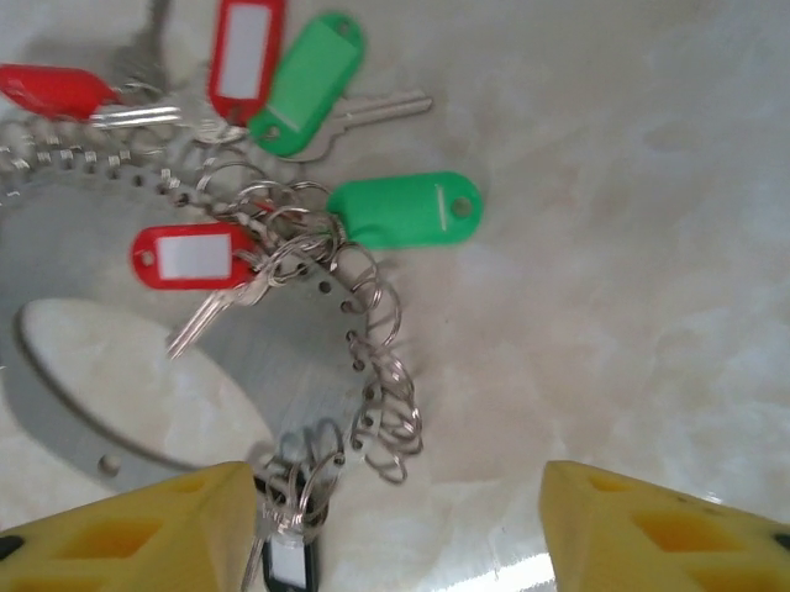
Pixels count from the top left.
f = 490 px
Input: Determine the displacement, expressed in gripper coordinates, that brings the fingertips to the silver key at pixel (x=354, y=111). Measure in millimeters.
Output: Measured from the fingertips in the tool frame, the silver key at pixel (x=354, y=111) lies 13mm left, 60mm up and 97mm forward.
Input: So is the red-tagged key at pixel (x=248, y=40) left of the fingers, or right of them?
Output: Confirmed: left.
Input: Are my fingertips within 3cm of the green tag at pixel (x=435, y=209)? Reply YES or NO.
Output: NO.
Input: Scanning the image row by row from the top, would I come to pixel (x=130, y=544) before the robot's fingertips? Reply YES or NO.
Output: NO.
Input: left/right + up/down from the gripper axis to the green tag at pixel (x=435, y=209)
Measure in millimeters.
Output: The in-plane displacement from the gripper axis to the green tag at pixel (x=435, y=209) amounts to 12mm right and 34mm up.
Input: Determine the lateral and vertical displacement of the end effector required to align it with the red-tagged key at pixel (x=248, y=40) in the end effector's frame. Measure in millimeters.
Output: It's 48mm left and 81mm up in the gripper's frame.
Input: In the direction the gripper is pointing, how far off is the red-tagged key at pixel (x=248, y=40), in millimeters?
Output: It's 111mm.
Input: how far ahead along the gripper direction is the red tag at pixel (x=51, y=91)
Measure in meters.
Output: 0.10m along the approach axis.
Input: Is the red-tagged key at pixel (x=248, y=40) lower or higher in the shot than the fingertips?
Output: The red-tagged key at pixel (x=248, y=40) is higher in the shot.
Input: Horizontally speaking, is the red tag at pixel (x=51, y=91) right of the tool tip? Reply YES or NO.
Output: NO.
